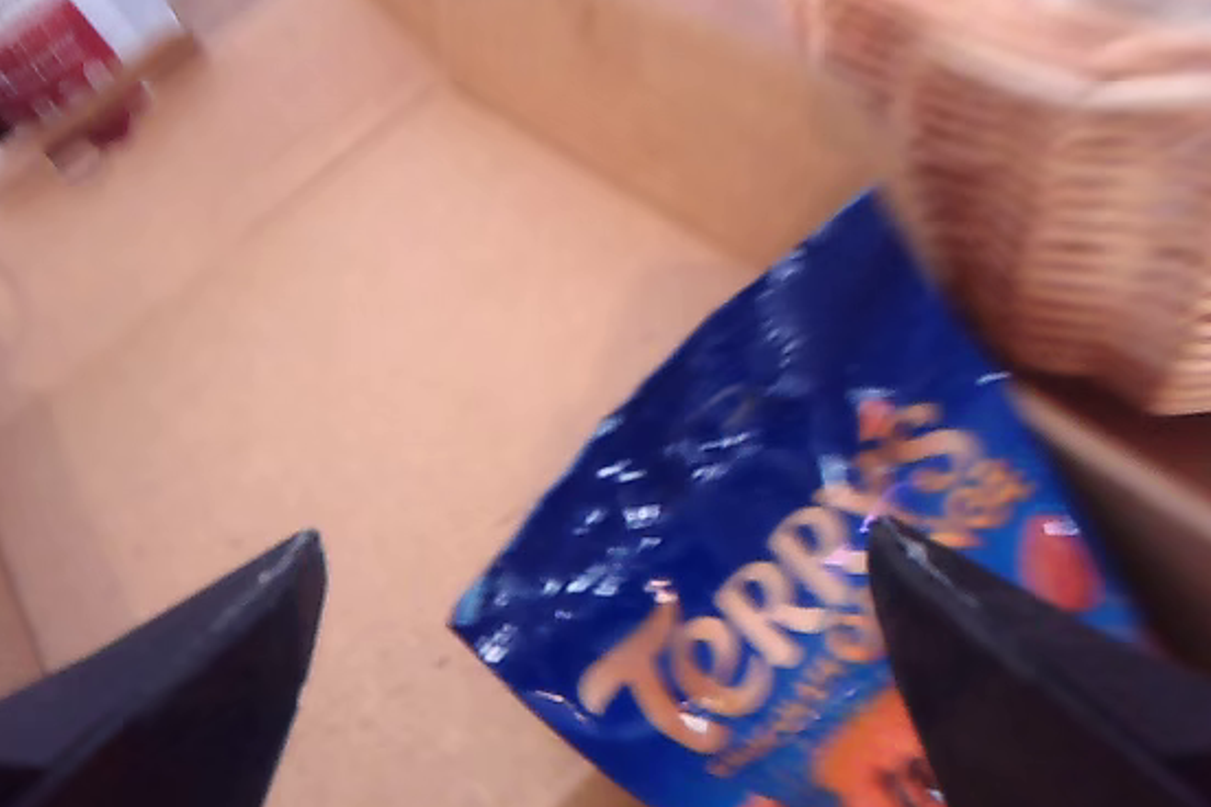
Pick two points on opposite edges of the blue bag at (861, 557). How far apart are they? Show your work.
Physical size ≈ 10.2 cm
Edge pixels: (629, 790), (1014, 406)
Size in pixels = √((1014 − 629)² + (790 − 406)²) = 544 px
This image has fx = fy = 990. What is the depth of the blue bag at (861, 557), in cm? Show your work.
Depth = focal length × physical size ÷ size in pixels = 990 × 10.2 ÷ 544 = 18.6 cm
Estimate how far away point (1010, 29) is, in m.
0.184
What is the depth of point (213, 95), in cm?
34.4
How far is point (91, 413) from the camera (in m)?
0.293
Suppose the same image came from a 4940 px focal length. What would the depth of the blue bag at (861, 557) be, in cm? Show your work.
Depth = focal length × physical size ÷ size in pixels = 4940 × 10.2 ÷ 544 = 92.6 cm
